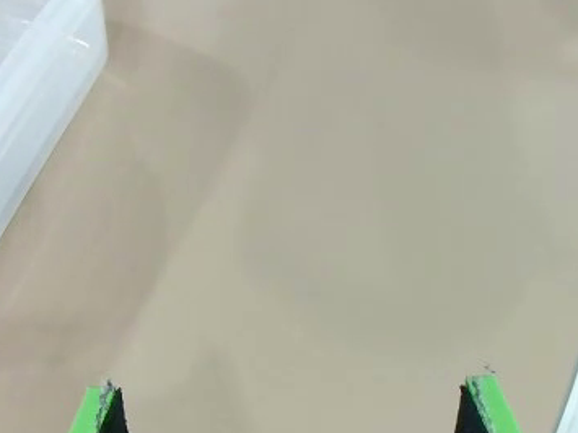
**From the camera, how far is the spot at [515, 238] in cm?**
37.7

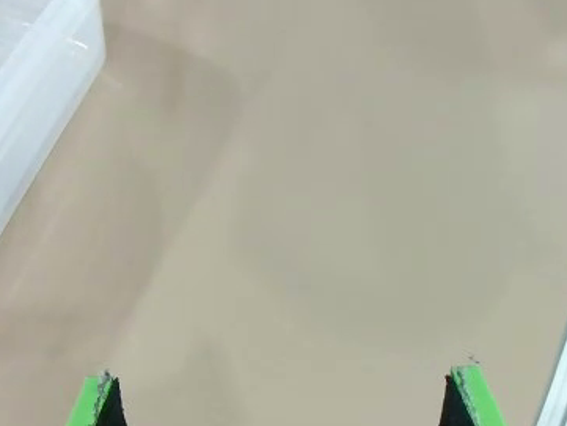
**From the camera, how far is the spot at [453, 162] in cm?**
39.5

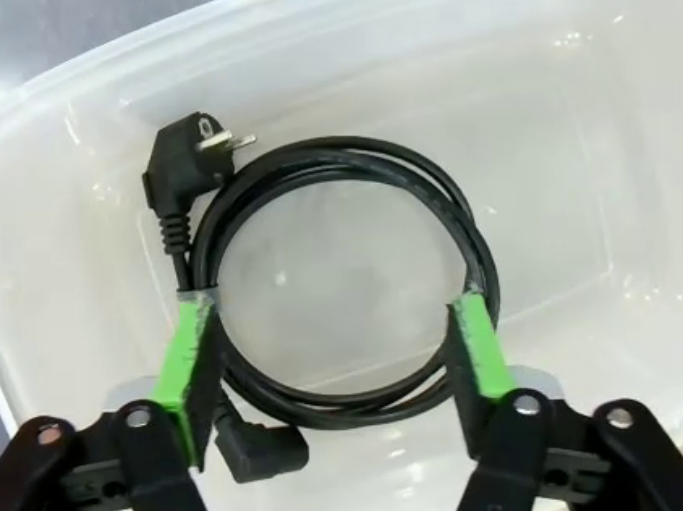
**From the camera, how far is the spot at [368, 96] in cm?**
28.5

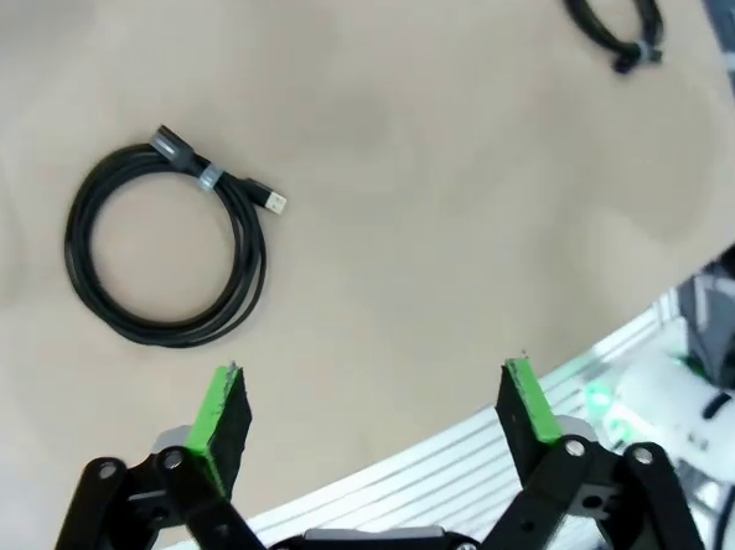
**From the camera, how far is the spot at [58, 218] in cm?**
28.3

